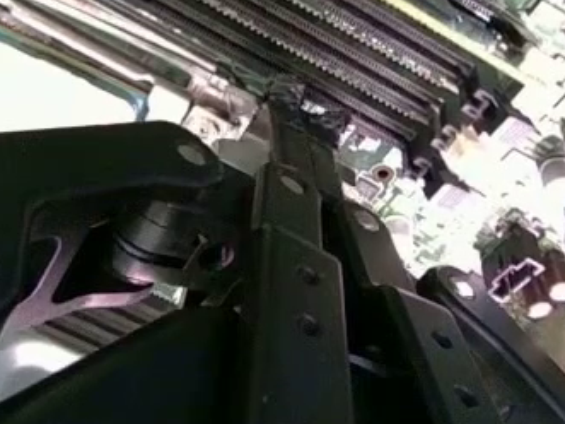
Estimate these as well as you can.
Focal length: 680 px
Q1. From where this photo was taken, how far away is pixel (304, 195)? Answer in a sentence.
A1. It's 4.7 inches away.

Q2. Of pixel (432, 233) and pixel (53, 45), which is a longer way from the camera? Answer in a sentence.
A2. Pixel (432, 233) is further away.

Q3. Length of the straight line joining pixel (543, 38) and pixel (53, 45)? Tell me briefly.
A3. Estimated: 4.2 inches.

Q4. Estimate depth: pixel (523, 57). Answer in a sentence.
A4. I'd estimate 5.0 inches.

Q5. Depth to pixel (543, 38), please. Answer in a sentence.
A5. It's 5.7 inches away.

